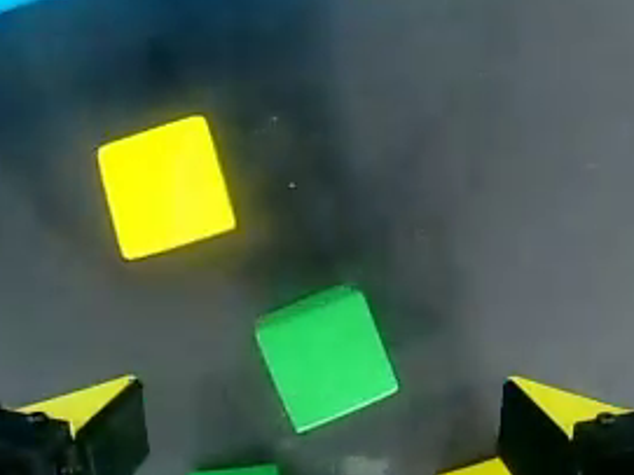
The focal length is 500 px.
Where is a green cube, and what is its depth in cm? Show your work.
Pixel: (321, 345)
Endpoints: (271, 379), (377, 335)
Apparent size = sqrt((377 - 271)**2 + (379 - 335)**2) = 115 px
Real size ~ 2.9 cm
Distance from the camera = focal length * real size / apparent size = 500 * 2.9 / 115 = 12.6 cm
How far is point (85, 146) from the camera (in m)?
0.141
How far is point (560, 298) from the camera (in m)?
0.162
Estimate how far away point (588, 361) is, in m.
0.163
